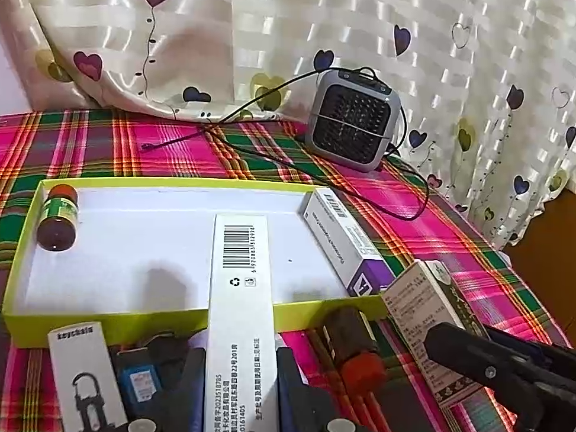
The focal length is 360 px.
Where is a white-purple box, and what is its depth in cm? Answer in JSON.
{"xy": [343, 241], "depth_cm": 30.0}
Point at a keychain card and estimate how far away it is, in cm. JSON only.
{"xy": [84, 383], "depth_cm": 15.2}
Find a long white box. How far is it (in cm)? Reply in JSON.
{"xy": [243, 357], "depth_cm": 11.1}
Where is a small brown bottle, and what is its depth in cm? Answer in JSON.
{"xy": [57, 223], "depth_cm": 24.7}
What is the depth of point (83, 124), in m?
0.456
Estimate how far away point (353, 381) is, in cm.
21.1
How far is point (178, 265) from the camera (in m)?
0.278
